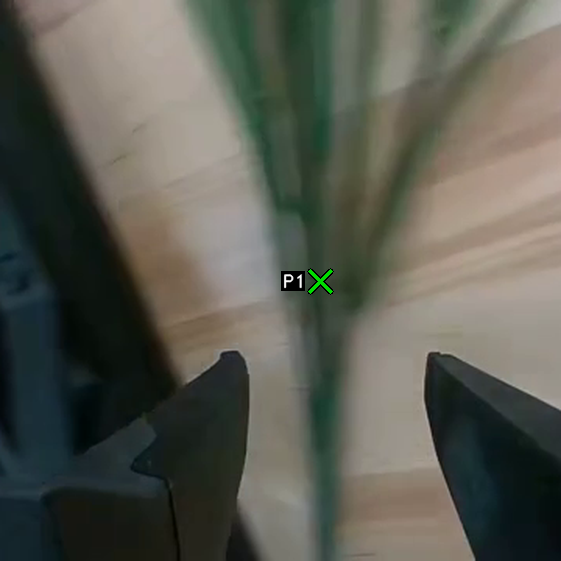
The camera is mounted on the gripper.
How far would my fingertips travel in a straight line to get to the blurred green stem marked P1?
22 mm
